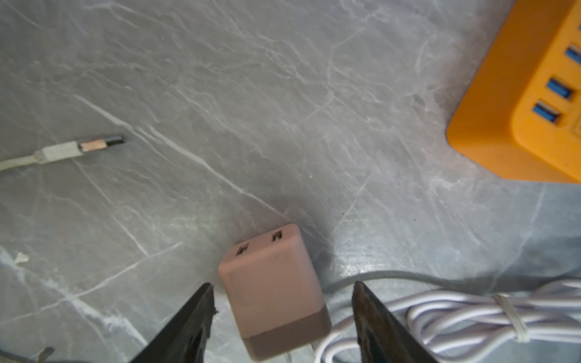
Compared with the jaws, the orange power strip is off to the right.
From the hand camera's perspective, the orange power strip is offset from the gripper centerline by 7 cm up.
